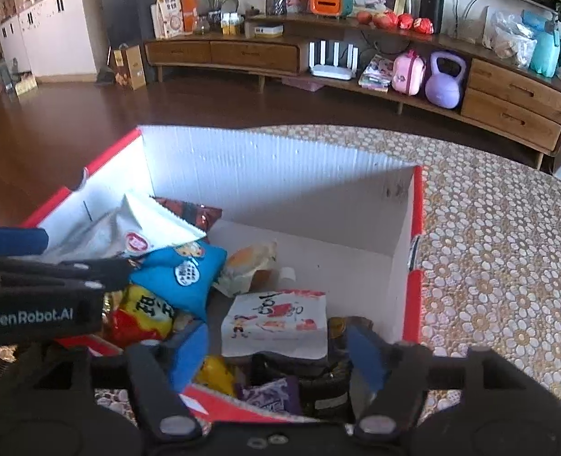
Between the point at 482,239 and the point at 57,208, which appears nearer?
the point at 57,208

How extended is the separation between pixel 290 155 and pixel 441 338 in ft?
0.679

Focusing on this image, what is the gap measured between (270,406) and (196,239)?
0.128 meters

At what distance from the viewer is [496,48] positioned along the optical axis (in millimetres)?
1139

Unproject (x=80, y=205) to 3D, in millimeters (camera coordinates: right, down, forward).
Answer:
(-177, -22, 263)

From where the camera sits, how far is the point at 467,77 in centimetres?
124.4

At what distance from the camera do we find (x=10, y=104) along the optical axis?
267.8 centimetres

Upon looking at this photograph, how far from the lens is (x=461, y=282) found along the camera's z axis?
301mm

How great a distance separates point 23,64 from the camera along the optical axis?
9.714ft

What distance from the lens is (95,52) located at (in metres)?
2.284

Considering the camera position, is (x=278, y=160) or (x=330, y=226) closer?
(x=278, y=160)

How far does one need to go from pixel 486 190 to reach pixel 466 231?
111mm

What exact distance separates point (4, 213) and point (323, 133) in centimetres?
160.8

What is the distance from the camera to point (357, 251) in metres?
0.328

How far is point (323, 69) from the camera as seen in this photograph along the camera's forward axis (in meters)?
1.679

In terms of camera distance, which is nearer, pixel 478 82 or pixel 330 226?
pixel 330 226

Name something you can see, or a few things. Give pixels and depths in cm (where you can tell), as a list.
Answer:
- gold-patterned lace cloth (515, 266)
- small purple wrapper (273, 394): 17.6 cm

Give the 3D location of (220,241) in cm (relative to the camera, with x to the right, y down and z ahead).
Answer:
(-6.1, 1.3, 34.5)
